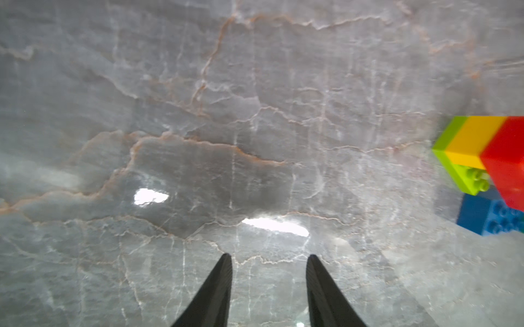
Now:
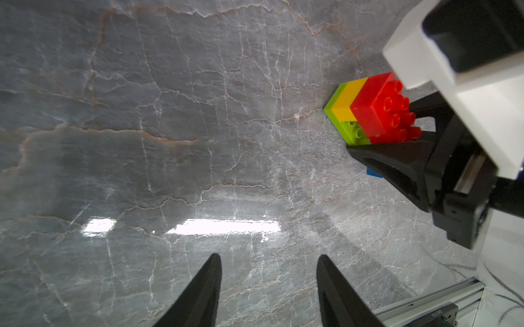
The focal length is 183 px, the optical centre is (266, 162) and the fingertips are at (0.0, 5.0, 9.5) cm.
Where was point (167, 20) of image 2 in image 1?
[282, 32]
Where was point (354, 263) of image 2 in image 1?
[417, 321]
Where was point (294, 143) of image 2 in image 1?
[382, 177]
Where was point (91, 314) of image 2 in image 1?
[158, 316]
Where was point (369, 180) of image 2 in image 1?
[457, 231]
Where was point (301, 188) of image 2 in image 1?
[378, 228]
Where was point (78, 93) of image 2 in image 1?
[187, 103]
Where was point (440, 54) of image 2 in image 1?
out of view
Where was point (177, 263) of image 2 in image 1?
[240, 285]
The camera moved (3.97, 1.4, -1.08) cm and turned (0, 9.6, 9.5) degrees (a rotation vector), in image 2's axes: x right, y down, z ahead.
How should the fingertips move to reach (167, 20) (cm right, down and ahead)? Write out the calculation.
Same point in image 1: (282, 32)
Lens distortion: small
Corrected for the turn = (282, 32) rotated by (0, -9.6, -9.5) degrees = (229, 32)
Parallax in x = 229 - 167 = 62 px
Pixels from centre = 229 - 266 = -37 px
Depth = (focal length * move right - pixels from centre * move ahead) / parallax = (183 * 3.97 - (-37) * (-1.08)) / 62 = (726.51 - 39.96) / 62 = 686.55 / 62 = 11.1 cm
Right of the camera: about -6.0 cm
Down from the camera: about -8.1 cm
Offset = (right, down, depth) - fingertips = (-6.0, -8.1, 11.1) - (0.0, 5.0, 9.5) = (-6.0, -13.1, 1.6) cm
Would the fingertips close on that exact spot? no
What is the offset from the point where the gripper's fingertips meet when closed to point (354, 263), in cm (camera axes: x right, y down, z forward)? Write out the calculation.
Same point in image 1: (417, 321)
Lens distortion: small
Corrected for the turn = (417, 321) rotated by (0, -9.6, -9.5) degrees = (392, 281)
Parallax in x = 392 - 354 = 38 px
Pixels from centre = 392 - 266 = 126 px
Depth = (focal length * move right - pixels from centre * move ahead) / parallax = (183 * 3.97 - 126 * (-1.08)) / 38 = (726.51 - (-136.08)) / 38 = 862.59 / 38 = 22.7 cm
Right of the camera: about 10.9 cm
Down from the camera: about 11.8 cm
Offset = (right, down, depth) - fingertips = (10.9, 11.8, 22.7) - (0.0, 5.0, 9.5) = (10.9, 6.8, 13.2) cm
Would the fingertips close on that exact spot? no
